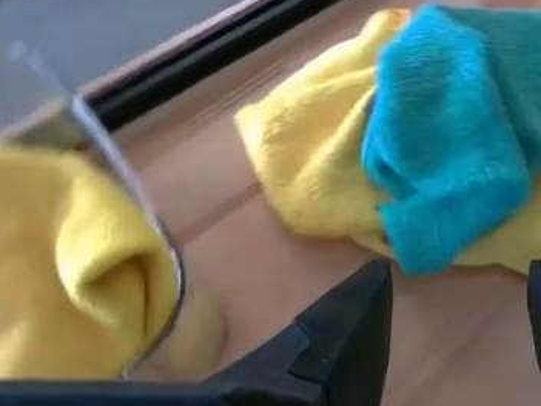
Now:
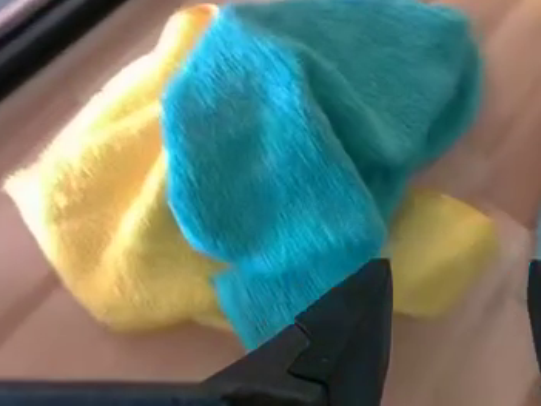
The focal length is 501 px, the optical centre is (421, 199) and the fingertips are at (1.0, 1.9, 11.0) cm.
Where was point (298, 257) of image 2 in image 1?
[462, 186]
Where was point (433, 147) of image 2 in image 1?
out of view
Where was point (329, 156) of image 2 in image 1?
[495, 116]
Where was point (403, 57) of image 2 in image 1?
out of view
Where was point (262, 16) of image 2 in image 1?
[454, 15]
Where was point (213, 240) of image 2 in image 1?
[403, 160]
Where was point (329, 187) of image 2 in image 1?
[493, 139]
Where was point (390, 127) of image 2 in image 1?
[537, 115]
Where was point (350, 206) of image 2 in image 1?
[507, 157]
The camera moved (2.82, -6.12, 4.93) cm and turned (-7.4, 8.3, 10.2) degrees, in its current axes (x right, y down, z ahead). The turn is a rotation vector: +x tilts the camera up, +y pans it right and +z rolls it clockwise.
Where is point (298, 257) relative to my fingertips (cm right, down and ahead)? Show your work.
Same point in image 1: (462, 186)
Lens distortion: small
Without the rotation = (462, 186) rotated by (7.4, -8.3, -10.2) degrees = (381, 120)
Disparity in y = 120 − 257 = -137 px
Pixels from centre = 120 − 199 = -79 px
Depth = (focal length × move down − pixels from centre × move ahead) ÷ disparity = (501 × (-6.12) − (-79) × 4.93) ÷ (-137) = (-3066.12 − (-389.47)) ÷ (-137) = -2676.65 ÷ (-137) = 19.5 cm
Right of the camera = (x − centre x) × depth ÷ focal length = (298 − 421) × 19.5 ÷ 501 = -4.8 cm
Down from the camera = (y − centre y) × depth ÷ focal length = (257 − 199) × 19.5 ÷ 501 = 2.3 cm
Offset = (right, down, depth) − fingertips = (-4.8, 2.3, 19.5) − (1.0, 1.9, 11.0) = (-5.8, 0.4, 8.5) cm
Between the fingers? no
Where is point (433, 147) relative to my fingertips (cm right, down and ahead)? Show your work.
Same point in image 1: out of view, so can't triangulate
Depth ≈ 28.4 cm
Right of the camera = (x − centre x) × depth ÷ focal length = (433 − 421) × 28.4 ÷ 501 = 0.7 cm
Down from the camera = (y − centre y) × depth ÷ focal length = (147 − 199) × 28.4 ÷ 501 = -2.9 cm
Offset = (right, down, depth) − fingertips = (0.7, -2.9, 28.4) − (1.0, 1.9, 11.0) = (-0.3, -4.8, 17.4) cm
Between the fingers? no
